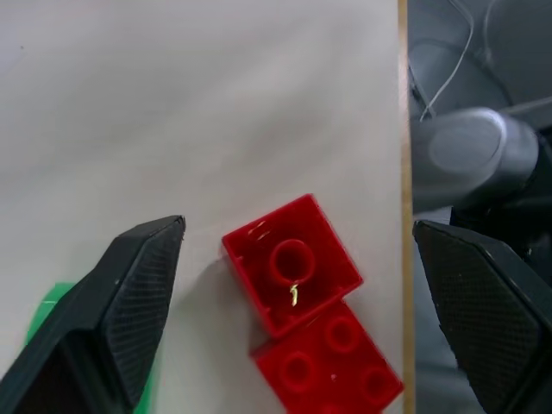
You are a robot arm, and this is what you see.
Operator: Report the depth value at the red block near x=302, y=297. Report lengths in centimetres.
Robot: 10.9 cm or so.
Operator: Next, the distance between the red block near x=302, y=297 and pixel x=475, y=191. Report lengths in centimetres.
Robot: Straight line: 26.5 cm.
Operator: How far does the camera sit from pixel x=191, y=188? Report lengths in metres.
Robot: The depth is 0.127 m.
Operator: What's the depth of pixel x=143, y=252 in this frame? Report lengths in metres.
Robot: 0.071 m from the camera.
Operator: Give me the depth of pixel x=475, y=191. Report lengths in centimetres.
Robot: Looks like 30.5 cm.
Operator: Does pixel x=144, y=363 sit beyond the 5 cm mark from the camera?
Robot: Yes.
